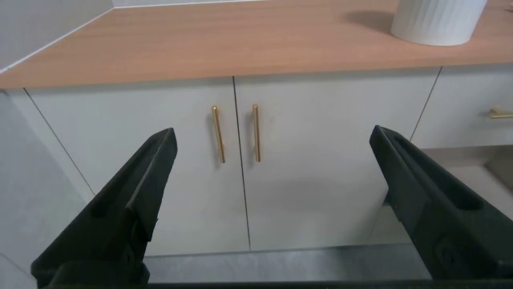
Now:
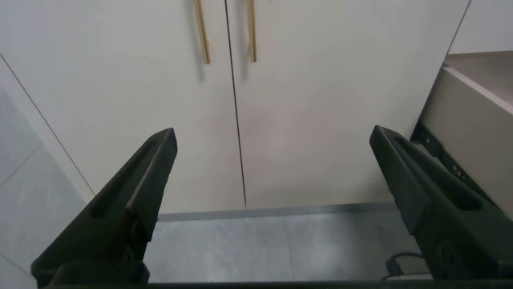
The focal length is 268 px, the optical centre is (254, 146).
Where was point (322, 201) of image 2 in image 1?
[314, 244]
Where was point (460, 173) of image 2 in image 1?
hidden
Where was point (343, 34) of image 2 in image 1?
[326, 139]
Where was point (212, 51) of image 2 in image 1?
[226, 151]
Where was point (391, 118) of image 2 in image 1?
[367, 189]
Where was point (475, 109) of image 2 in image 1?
hidden
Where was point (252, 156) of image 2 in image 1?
[255, 214]
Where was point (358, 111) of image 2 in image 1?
[341, 185]
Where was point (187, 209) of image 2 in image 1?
[200, 250]
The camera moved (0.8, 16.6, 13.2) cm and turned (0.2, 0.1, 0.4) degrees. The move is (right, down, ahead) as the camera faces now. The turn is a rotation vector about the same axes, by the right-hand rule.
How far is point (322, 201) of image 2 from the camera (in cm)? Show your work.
Same point in image 1: (314, 244)
Lens distortion: small
With the camera's turn undone = (314, 244) rotated by (-0.2, -0.1, -0.4) degrees = (314, 245)
Disparity in y = 245 - 201 = 44 px
Pixels from centre = 245 - 146 = 99 px
Depth = (focal length · move down - pixels from centre · move ahead) / disparity = (268 · 16.6 - 99 · 13.2) / 44 = (4448.8 - 1306.8) / 44 = 3142 / 44 = 71.4 cm
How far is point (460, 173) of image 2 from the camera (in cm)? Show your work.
Same point in image 1: hidden, so can't triangulate
Depth by eye ≈ 46.3 cm
